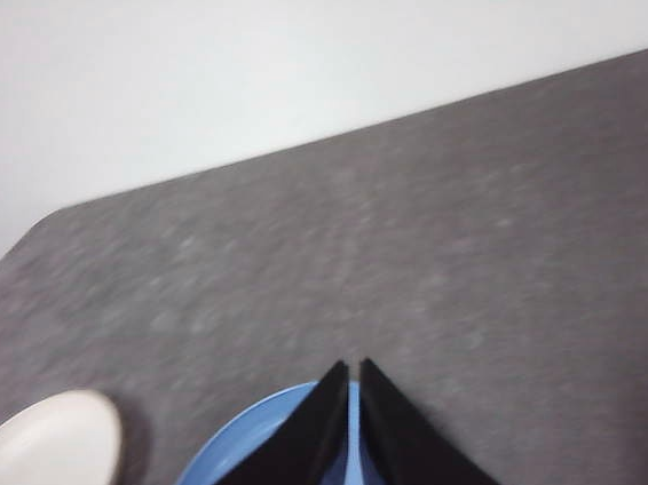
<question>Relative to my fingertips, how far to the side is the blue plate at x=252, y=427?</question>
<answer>Looks like 7.4 centimetres left.</answer>
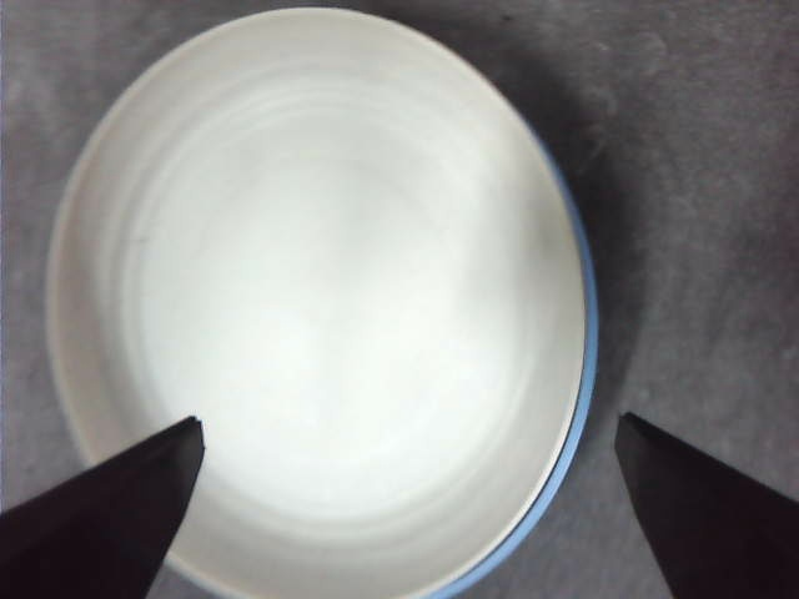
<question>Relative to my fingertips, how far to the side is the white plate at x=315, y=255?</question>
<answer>Looks like 3.8 centimetres left.</answer>
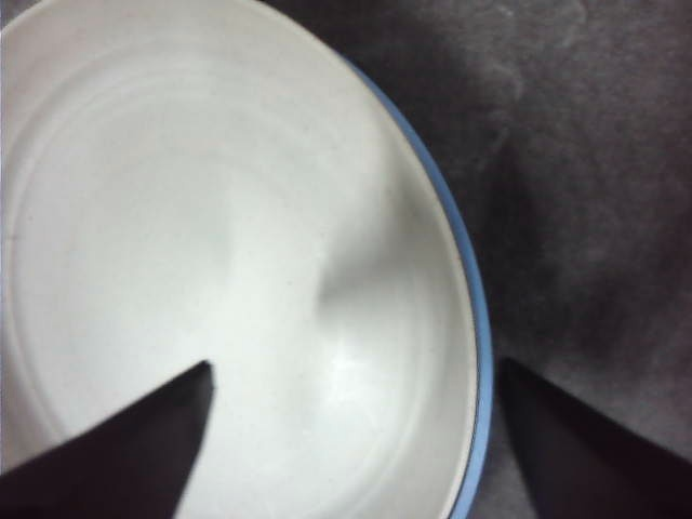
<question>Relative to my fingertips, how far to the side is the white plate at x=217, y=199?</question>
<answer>Looks like 4.8 centimetres left.</answer>
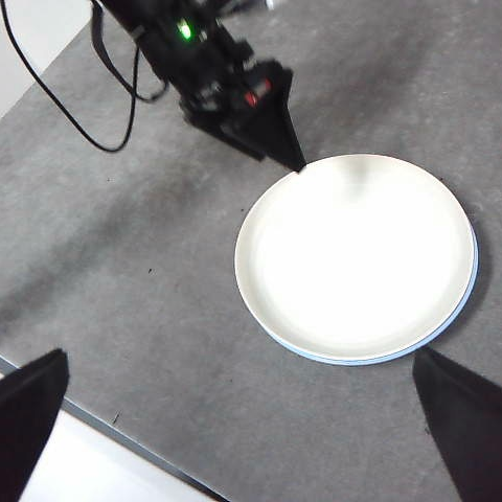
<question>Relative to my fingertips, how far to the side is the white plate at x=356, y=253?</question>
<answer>Looks like 10.7 centimetres right.</answer>
